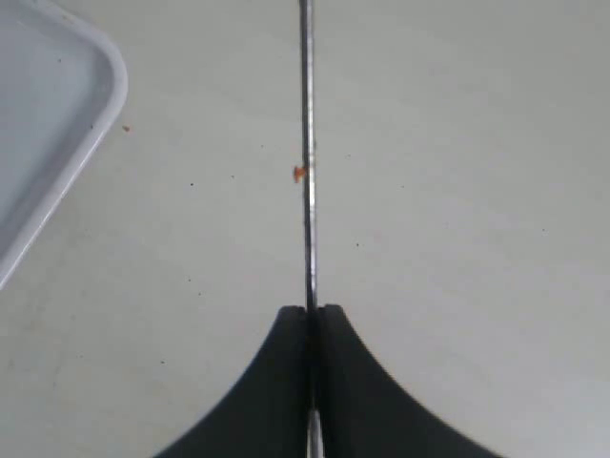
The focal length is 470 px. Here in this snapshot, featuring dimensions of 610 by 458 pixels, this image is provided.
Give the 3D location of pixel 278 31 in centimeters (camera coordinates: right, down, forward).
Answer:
(-1.3, -9.5, 24.9)

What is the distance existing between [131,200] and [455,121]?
0.173m

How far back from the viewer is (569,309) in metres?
0.248

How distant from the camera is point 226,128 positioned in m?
0.238

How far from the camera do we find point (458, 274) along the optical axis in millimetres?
243

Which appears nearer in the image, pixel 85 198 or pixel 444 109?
pixel 85 198

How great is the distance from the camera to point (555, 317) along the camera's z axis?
0.808ft

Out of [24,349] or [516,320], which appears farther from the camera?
[516,320]

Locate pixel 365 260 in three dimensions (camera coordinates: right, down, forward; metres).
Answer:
(0.031, 0.025, 0.237)

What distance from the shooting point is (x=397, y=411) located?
0.235ft

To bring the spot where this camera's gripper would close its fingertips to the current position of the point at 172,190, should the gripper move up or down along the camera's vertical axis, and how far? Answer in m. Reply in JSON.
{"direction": "up", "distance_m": 0.044}

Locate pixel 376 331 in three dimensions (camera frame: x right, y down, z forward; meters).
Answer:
(0.036, 0.060, 0.233)

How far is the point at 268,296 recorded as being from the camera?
229 mm

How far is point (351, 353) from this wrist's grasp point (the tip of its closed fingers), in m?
0.031

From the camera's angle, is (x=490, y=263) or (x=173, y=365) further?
(x=490, y=263)

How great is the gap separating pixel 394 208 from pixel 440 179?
30mm

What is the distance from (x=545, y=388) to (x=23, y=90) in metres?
0.296

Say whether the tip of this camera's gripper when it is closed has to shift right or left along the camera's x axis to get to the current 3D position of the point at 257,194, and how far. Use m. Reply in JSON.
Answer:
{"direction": "left", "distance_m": 0.024}

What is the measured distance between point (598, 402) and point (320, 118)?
20.4 cm

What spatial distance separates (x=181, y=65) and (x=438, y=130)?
0.455 ft

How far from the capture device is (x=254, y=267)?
0.230m

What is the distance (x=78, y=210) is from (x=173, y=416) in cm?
10.5

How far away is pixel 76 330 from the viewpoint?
8.50 inches

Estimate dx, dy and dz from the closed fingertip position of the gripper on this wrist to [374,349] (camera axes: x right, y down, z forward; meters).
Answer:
(0.033, 0.035, 0.111)

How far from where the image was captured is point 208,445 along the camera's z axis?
0.211 feet
